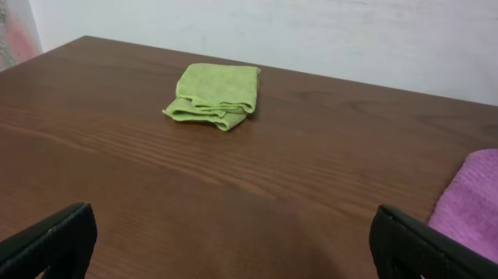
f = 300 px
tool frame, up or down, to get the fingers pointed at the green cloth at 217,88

Down

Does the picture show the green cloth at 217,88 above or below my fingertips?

Above

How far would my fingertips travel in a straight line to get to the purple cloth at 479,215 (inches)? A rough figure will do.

About 14 in

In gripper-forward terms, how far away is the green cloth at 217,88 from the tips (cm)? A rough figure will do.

About 35 cm

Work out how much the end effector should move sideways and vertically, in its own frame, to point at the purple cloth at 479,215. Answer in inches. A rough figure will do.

11 in to the right / 7 in down

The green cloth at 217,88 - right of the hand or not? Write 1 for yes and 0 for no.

0

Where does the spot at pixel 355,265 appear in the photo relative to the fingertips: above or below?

Below

